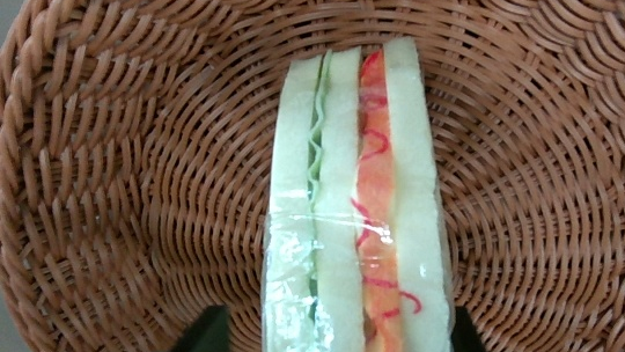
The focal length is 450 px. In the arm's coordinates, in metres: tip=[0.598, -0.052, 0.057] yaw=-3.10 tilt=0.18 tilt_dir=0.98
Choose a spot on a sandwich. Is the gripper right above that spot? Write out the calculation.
Sandwich: at (353, 241)
Where the gripper would land: (357, 260)
Error right in the picture ~ 0.010 m
Error up in the picture ~ 0.045 m
Picture right, in the arm's axes = (cos(yaw), sin(yaw)) = (cos(-3.10), sin(-3.10)) = (-0.999, -0.042)
Picture up, in the arm's axes = (-sin(yaw), cos(yaw)) = (0.042, -0.999)
Move = error right * picture right + error up * picture up = 0.010 * (-0.999, -0.042) + 0.045 * (0.042, -0.999) = (-0.008, -0.045) m
Target = tip + move = (0.598, -0.052) + (-0.008, -0.045) = (0.590, -0.097) m
Length of the move = sqrt((-0.008)**2 + (-0.045)**2) = 0.046 m
Lined up (within 0.02 m)? 0.046 >= 0.02, so no
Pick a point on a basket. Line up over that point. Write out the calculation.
Basket: at (602, 159)
Where the gripper would land: (357, 260)
Error right in the picture ~ 0.100 m
Error up in the picture ~ 0.051 m
Picture right, in the arm's axes = (cos(yaw), sin(yaw)) = (cos(-3.10), sin(-3.10)) = (-0.999, -0.042)
Picture up, in the arm's axes = (-sin(yaw), cos(yaw)) = (0.042, -0.999)
Move = error right * picture right + error up * picture up = 0.100 * (-0.999, -0.042) + 0.051 * (0.042, -0.999) = (-0.098, -0.055) m
Target = tip + move = (0.598, -0.052) + (-0.098, -0.055) = (0.500, -0.107) m
Length of the move = sqrt((-0.098)**2 + (-0.055)**2) = 0.112 m
Lined up before moving (within 0.02 m)? 0.112 >= 0.02, so no
